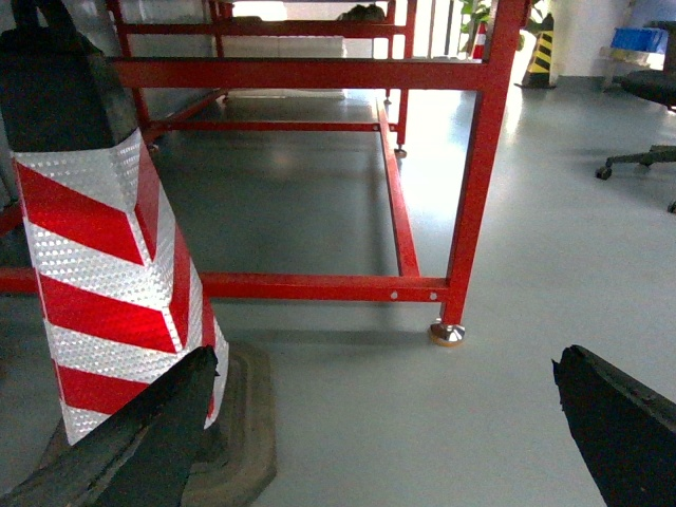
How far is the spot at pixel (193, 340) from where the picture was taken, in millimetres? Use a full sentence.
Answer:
From the lens, the spot at pixel (193, 340) is about 603 mm away.
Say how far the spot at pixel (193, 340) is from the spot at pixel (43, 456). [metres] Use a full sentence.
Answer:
The straight-line distance between the spot at pixel (193, 340) and the spot at pixel (43, 456) is 0.332 m.
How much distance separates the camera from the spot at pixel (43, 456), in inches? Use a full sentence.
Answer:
The spot at pixel (43, 456) is at a depth of 26.3 in.
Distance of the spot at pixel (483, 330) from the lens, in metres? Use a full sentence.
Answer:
Seen from the camera, the spot at pixel (483, 330) lies at a depth of 0.969 m.
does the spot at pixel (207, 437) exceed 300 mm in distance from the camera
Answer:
yes
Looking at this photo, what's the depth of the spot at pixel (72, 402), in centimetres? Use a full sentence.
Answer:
The spot at pixel (72, 402) is at a depth of 55.6 cm.
